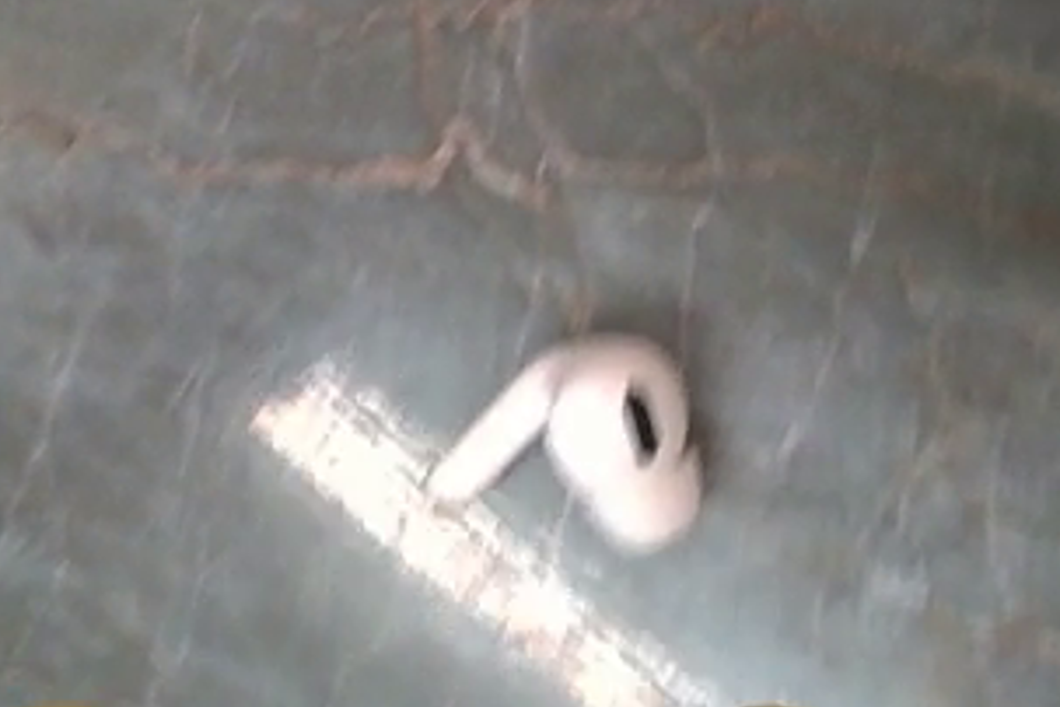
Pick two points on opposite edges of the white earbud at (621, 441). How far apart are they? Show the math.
Physical size ≈ 2.4 cm
Endpoints: (491, 406), (697, 462)
Size in the image = √((697 − 491)² + (462 − 406)²) = 213 px
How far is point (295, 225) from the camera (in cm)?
16.7
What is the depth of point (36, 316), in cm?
18.6
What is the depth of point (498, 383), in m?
0.158
